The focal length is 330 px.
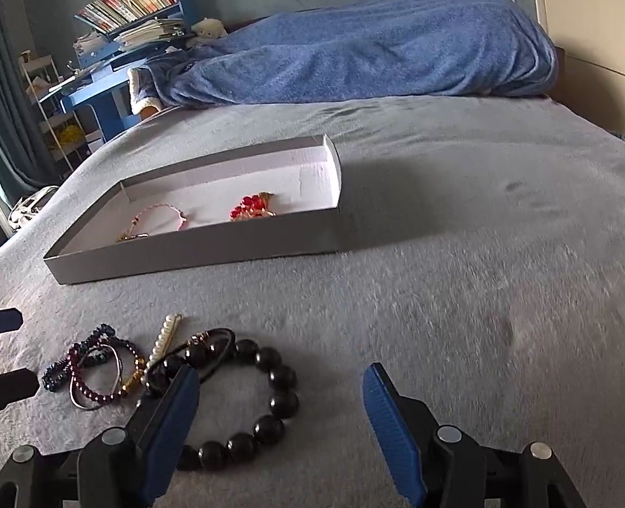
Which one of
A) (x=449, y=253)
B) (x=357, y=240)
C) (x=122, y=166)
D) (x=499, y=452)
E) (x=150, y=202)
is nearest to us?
(x=499, y=452)

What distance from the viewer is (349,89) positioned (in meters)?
0.864

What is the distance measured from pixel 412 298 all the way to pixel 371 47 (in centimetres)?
91.9

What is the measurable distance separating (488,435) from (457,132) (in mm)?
478

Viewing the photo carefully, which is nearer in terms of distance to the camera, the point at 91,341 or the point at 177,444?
the point at 177,444

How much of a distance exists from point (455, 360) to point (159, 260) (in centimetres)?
22.7

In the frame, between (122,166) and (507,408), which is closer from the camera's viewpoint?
(507,408)

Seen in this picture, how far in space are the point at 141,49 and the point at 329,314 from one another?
4.879ft

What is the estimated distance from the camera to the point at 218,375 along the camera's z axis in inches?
6.58

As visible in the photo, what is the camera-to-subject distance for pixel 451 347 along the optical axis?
0.163 m

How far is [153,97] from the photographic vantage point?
3.042ft

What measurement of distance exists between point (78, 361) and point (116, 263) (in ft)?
0.325

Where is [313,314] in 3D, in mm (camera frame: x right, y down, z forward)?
(1, 37, 198)

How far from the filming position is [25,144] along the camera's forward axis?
1.379 metres

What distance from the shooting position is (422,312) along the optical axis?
187 mm

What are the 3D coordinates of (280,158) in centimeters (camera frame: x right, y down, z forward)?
(-3.7, -11.7, 39.1)

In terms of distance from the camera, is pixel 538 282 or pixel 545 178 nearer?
pixel 538 282

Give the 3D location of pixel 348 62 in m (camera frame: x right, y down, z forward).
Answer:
(0.116, -0.559, 0.839)

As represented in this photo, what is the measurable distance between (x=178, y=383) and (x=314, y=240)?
16.0 centimetres

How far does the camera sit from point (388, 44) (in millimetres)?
840

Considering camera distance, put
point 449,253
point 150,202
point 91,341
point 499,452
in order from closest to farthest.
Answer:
point 499,452 → point 91,341 → point 449,253 → point 150,202

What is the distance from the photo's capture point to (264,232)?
0.769 ft

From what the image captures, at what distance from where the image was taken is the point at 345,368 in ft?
0.534
